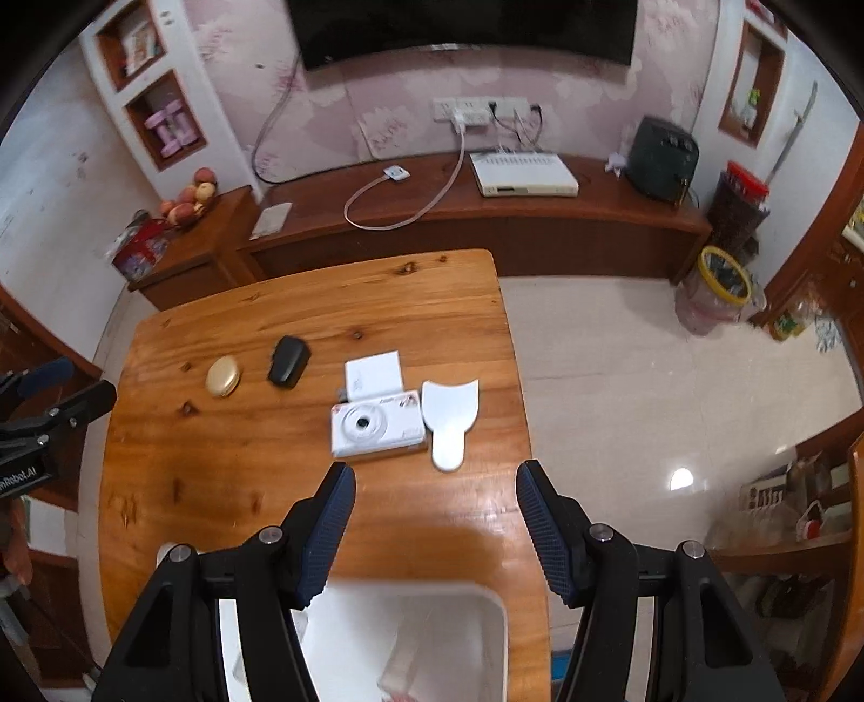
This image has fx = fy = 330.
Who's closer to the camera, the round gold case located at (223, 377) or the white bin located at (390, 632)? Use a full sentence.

Looking at the round gold case located at (223, 377) and the white bin located at (390, 632), what sits nearer the lens is the white bin.

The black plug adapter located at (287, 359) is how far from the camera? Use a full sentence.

The black plug adapter located at (287, 359) lies at roughly 32.8 cm from the camera.

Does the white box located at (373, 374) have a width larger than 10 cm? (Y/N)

N.

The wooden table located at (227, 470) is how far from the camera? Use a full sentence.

The wooden table located at (227, 470) has a depth from the camera of 30.3 cm.

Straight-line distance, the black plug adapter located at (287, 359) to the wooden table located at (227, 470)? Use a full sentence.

The black plug adapter located at (287, 359) and the wooden table located at (227, 470) sit about 14.1 cm from each other.

